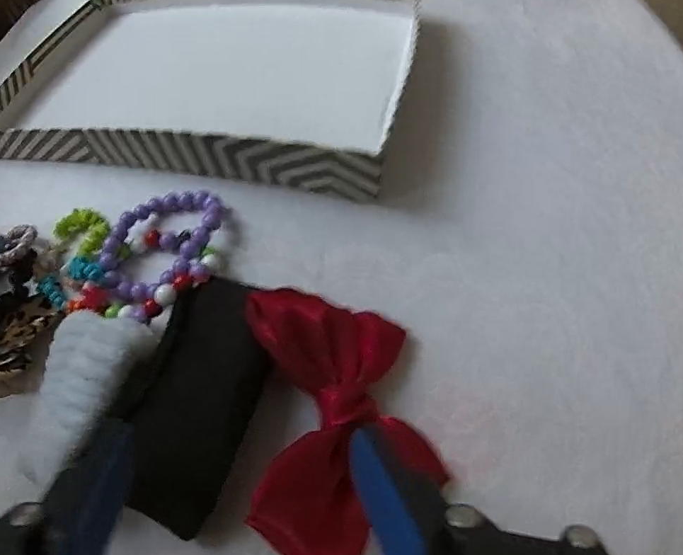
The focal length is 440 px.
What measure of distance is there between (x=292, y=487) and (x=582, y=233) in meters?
0.203

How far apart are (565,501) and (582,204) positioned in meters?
0.163

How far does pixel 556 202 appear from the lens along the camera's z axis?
23.1cm

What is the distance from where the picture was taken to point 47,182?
243 millimetres

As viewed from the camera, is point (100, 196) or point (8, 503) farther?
point (100, 196)

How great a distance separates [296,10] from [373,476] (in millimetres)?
367

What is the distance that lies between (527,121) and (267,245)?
197mm

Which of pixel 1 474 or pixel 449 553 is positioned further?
pixel 1 474

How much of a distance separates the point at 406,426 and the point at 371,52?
0.861 feet

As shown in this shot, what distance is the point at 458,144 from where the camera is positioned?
0.818 ft

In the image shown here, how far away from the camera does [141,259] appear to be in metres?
0.210

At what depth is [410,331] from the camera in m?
0.192

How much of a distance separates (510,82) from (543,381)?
0.218 metres

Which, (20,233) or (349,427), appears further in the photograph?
(20,233)

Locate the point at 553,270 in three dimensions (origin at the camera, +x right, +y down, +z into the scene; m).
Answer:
(0.113, -0.006, 0.209)

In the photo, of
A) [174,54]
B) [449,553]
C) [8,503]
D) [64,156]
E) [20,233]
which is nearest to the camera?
[449,553]

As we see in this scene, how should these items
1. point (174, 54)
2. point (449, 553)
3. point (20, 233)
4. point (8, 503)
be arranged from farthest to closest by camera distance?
point (174, 54) → point (20, 233) → point (8, 503) → point (449, 553)

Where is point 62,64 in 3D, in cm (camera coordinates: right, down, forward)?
(-25.1, -21.7, 31.8)

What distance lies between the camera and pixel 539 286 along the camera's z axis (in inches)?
8.04

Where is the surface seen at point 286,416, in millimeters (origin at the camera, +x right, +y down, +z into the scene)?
(-22, 58, 173)

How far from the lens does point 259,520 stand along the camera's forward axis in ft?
0.399

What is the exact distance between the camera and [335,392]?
0.526 feet

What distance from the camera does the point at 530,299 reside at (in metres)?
0.201
